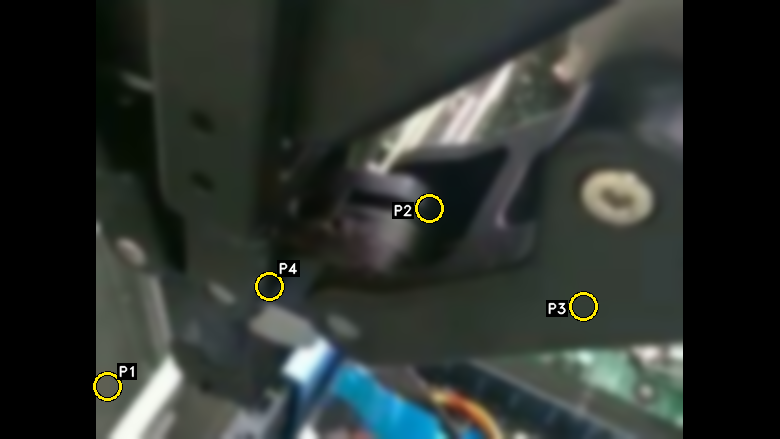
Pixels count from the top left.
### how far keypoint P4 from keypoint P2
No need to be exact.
Going straight from keypoint P4 to keypoint P2 covers 1 in.

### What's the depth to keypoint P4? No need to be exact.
Keypoint P4 is at a depth of 5 in.

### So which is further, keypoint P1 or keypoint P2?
Of keypoint P1 and keypoint P2, the more remote from the camera is keypoint P1.

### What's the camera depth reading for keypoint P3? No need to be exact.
Measured from the camera, keypoint P3 is 3 in away.

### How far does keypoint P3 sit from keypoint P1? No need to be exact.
Straight-line distance, keypoint P1 to keypoint P3: 11 in.

